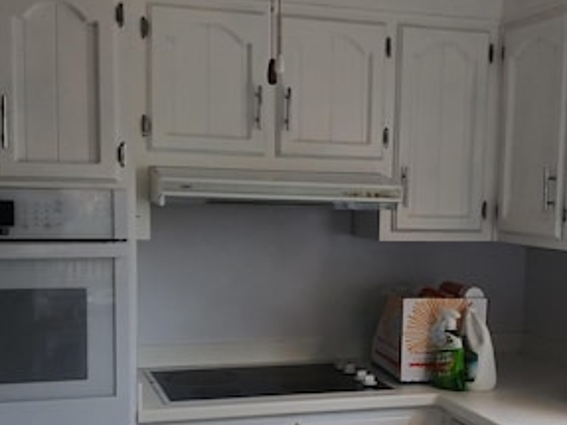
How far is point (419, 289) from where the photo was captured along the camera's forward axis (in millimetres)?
3395

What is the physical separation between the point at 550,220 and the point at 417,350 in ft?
1.91

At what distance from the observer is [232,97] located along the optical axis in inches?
116

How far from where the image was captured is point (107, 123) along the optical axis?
2.59 meters

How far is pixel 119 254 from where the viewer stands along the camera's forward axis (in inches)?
102

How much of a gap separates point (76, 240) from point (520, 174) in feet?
4.55

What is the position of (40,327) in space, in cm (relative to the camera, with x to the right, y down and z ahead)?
(-63, 30, 256)

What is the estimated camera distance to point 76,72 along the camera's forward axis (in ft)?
8.50

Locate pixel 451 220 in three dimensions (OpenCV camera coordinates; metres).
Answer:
(0.56, 0.03, 3.15)

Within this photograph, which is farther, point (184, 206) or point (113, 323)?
point (184, 206)

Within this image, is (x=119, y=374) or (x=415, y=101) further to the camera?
(x=415, y=101)

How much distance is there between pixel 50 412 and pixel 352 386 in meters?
0.90

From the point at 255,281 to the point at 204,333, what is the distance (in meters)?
0.25

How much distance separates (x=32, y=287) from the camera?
2551 mm

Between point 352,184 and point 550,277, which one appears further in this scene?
point 550,277

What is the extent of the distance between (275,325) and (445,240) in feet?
2.18

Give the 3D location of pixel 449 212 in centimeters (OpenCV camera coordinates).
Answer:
(55, 0, 314)

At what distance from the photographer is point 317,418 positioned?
2730 millimetres

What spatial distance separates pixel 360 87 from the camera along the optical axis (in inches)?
120

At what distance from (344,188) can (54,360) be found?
951 mm

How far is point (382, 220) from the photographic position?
3.09m
